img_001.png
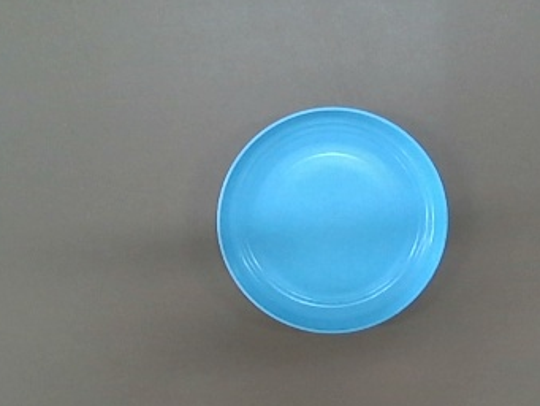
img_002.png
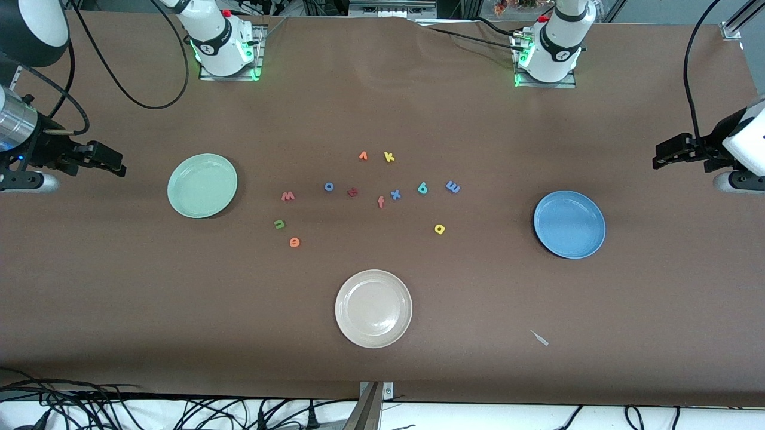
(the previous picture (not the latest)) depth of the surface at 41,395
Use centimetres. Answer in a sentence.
The distance from the camera to the surface at 41,395 is 58.6cm.
